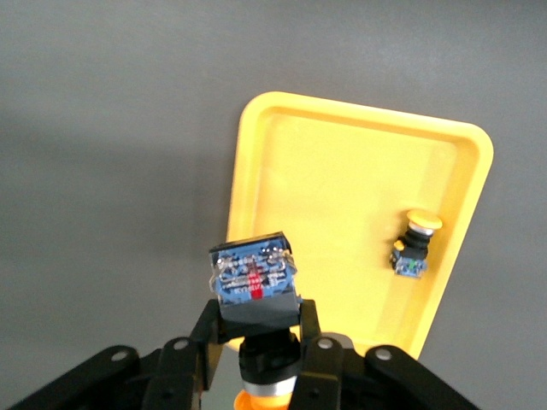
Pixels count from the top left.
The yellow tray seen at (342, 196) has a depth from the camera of 39.5cm.
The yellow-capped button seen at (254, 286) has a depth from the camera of 14.1cm.
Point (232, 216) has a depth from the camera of 38.3cm.
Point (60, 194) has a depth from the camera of 41.6cm.
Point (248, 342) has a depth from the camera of 14.7cm.
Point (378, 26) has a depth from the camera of 33.5cm.
